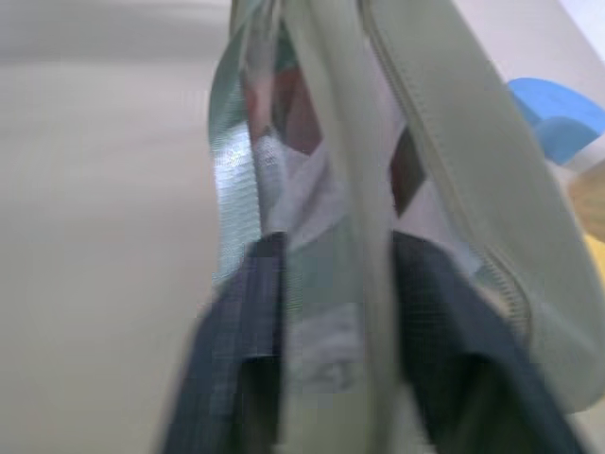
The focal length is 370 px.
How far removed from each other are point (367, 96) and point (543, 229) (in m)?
0.063

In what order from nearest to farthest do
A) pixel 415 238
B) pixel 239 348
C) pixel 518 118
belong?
pixel 239 348 → pixel 415 238 → pixel 518 118

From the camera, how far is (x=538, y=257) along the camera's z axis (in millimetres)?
104

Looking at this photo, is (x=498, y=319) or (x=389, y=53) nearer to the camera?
(x=498, y=319)

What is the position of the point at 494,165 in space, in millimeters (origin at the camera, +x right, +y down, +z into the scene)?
(59, -18, 111)

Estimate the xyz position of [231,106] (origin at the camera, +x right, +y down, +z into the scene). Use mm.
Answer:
(-32, -58, 180)

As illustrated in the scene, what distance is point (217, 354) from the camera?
0.197 feet

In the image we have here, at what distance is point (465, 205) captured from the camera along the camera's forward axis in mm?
106

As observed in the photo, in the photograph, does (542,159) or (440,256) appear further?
(542,159)

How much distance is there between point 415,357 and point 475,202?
56 millimetres

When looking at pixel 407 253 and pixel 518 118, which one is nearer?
pixel 407 253

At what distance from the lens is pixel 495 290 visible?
0.097 meters

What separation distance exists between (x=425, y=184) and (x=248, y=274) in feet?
0.202

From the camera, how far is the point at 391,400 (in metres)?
0.072

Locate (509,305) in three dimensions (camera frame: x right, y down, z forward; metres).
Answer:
(0.055, 0.021, 0.096)

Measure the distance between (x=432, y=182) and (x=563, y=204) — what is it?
0.038m

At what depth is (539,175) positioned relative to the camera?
0.109m

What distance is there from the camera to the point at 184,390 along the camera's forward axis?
5.7 centimetres

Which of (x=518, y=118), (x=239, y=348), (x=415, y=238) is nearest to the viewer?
(x=239, y=348)

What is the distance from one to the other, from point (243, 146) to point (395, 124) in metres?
0.087

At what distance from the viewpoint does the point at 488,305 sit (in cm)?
6.7

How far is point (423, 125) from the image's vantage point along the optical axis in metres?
0.108
